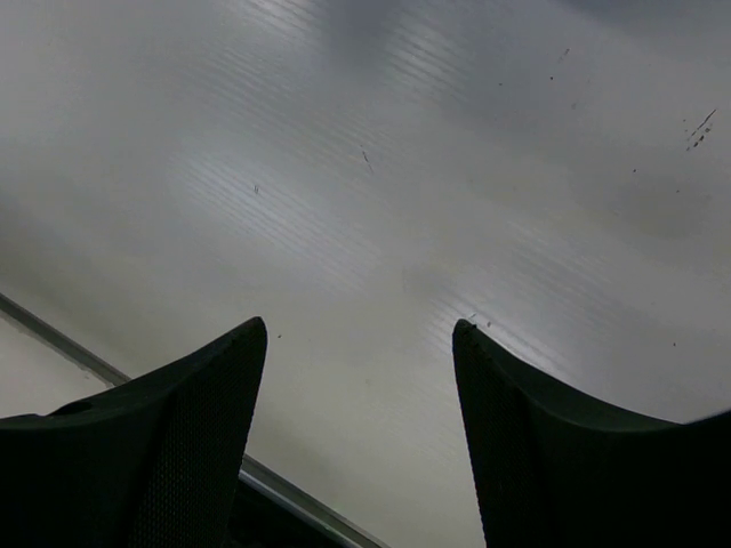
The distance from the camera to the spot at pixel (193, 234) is 29 cm.
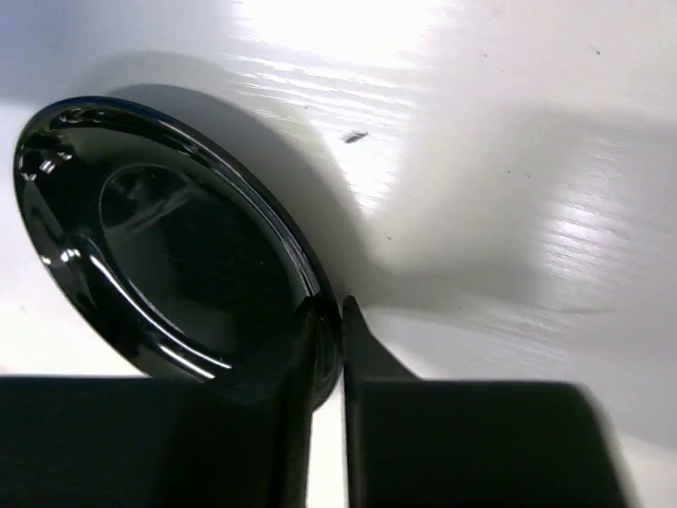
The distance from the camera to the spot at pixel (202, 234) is 15 cm.
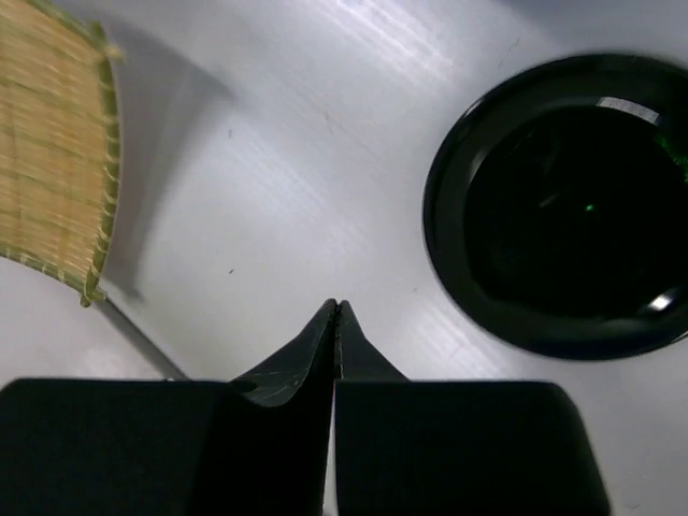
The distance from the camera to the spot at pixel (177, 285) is 33 cm.
